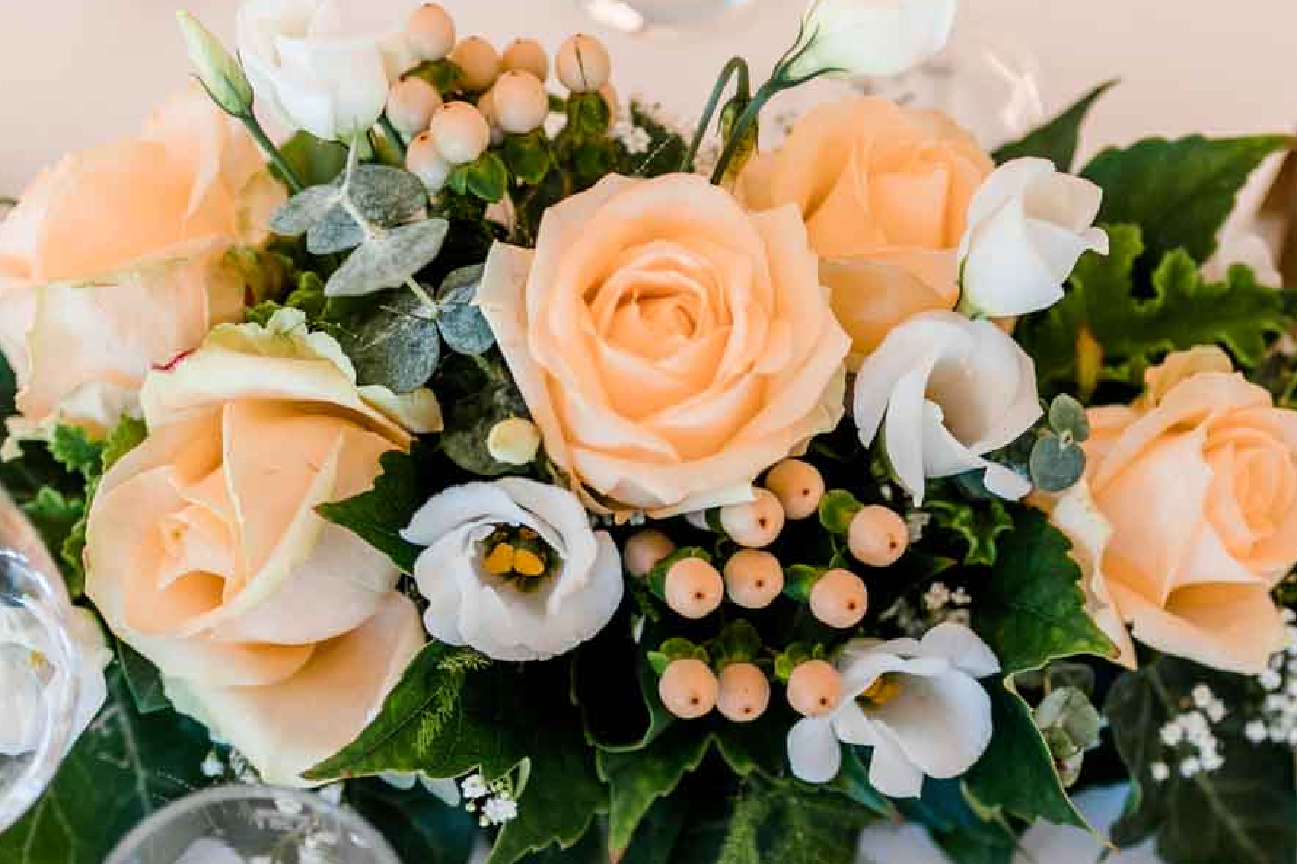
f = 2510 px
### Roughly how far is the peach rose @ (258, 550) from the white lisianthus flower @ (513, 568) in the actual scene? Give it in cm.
About 4.6 centimetres

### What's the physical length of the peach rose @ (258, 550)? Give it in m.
About 0.084 metres

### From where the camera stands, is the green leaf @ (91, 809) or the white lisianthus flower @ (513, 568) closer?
The white lisianthus flower

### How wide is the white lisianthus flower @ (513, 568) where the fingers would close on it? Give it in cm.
About 4.0 centimetres

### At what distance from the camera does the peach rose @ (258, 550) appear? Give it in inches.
About 17.9 inches

